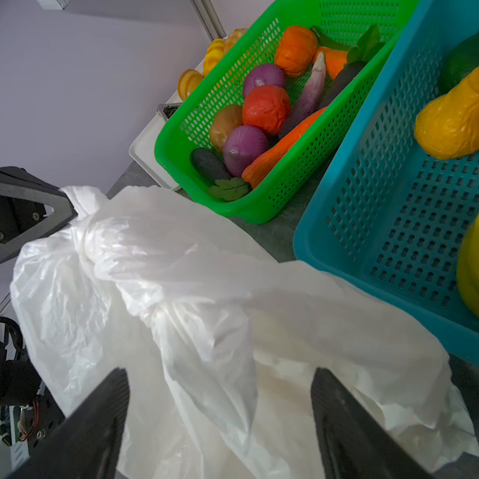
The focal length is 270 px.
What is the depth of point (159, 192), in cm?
17.9
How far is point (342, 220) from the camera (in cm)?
26.3
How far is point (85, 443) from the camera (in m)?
0.066
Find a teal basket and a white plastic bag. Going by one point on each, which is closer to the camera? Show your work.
Teal basket: at (394, 206), depth ~ 30.7 cm
White plastic bag: at (152, 291), depth ~ 11.4 cm
Comparison: 11.4 < 30.7
Answer: white plastic bag
